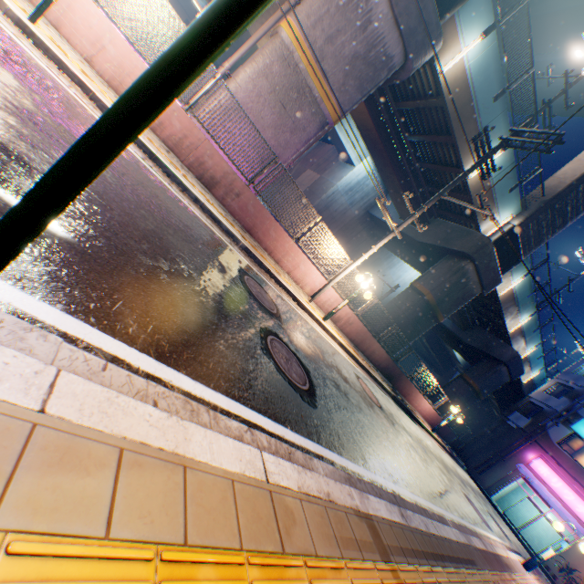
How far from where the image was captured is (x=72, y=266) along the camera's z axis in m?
2.09

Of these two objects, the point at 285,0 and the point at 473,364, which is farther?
the point at 473,364

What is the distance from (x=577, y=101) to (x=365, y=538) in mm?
31913

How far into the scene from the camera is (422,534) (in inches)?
146

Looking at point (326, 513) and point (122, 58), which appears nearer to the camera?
point (326, 513)

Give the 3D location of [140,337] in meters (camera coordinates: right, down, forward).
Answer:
(-1.13, 0.34, 2.17)

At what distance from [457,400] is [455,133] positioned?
21.7 meters

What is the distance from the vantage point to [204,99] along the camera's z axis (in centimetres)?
755

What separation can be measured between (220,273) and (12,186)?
2.98m

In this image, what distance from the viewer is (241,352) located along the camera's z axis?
347cm

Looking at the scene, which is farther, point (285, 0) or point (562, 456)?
point (562, 456)

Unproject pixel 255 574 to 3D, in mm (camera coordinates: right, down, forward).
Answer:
(-172, 1318, 1362)

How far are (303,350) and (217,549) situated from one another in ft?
15.8

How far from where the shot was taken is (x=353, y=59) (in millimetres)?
9484

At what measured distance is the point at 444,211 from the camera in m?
18.1

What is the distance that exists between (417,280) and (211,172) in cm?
1372

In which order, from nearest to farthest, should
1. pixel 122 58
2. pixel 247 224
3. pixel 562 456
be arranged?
pixel 122 58 < pixel 247 224 < pixel 562 456

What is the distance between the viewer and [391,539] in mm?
2844

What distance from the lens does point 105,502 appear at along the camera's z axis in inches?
41.8

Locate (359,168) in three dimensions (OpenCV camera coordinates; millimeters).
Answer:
(4953, -9130, 21562)

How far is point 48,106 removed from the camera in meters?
3.73

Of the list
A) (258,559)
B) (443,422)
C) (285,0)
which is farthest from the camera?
(443,422)

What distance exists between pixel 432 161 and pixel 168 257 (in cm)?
1661
